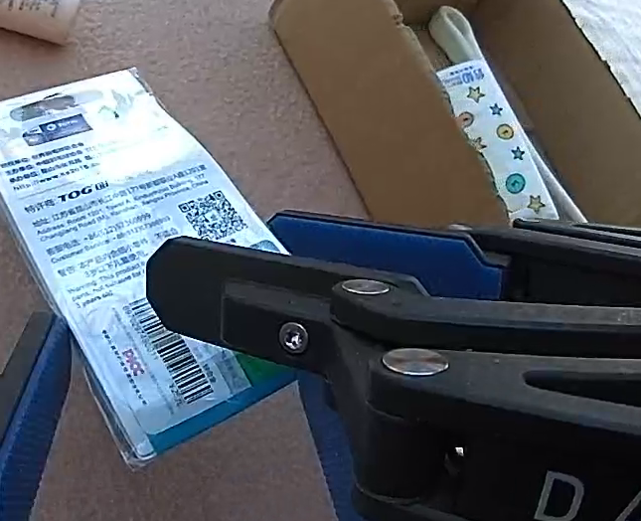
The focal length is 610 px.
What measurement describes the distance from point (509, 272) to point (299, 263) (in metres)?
0.056

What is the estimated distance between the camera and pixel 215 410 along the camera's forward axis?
123mm

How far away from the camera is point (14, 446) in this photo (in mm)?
78

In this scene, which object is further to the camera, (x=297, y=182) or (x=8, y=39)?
(x=297, y=182)

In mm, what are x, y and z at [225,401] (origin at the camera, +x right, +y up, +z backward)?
(-19, -29, -124)

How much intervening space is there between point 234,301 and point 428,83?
13.4cm

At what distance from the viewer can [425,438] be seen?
6.3 cm

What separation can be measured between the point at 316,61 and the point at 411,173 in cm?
6.8

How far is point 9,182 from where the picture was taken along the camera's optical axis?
0.426 feet

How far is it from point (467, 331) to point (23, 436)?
0.215 feet

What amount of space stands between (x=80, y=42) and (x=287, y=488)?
0.584 ft

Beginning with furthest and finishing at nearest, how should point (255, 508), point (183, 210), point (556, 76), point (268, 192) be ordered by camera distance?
point (556, 76)
point (268, 192)
point (255, 508)
point (183, 210)

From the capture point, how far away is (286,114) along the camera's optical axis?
0.251 m

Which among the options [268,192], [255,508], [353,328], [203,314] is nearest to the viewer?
[353,328]

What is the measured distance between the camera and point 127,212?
0.445ft

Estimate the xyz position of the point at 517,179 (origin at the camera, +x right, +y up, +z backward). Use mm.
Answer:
(77, 29, -229)

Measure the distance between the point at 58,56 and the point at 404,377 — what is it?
0.196 metres

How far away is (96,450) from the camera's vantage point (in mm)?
159

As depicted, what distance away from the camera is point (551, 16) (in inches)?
12.91

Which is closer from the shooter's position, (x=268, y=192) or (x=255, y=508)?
(x=255, y=508)

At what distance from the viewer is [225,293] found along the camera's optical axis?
10.4 cm

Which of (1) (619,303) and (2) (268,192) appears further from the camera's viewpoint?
(2) (268,192)

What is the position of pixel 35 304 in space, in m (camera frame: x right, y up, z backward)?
(-0.082, -0.015, -0.165)
